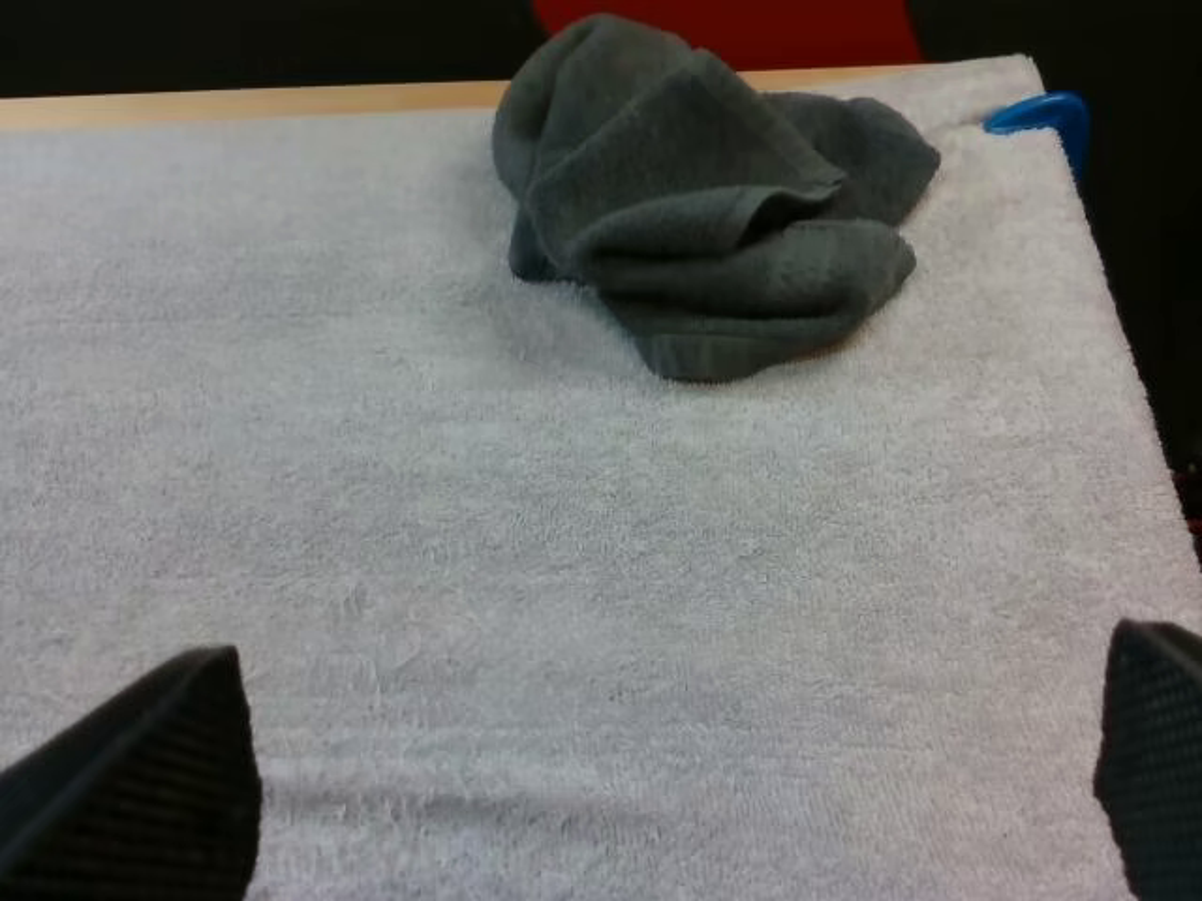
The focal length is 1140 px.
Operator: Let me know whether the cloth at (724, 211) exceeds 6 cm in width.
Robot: yes
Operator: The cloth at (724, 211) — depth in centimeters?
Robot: 47.3
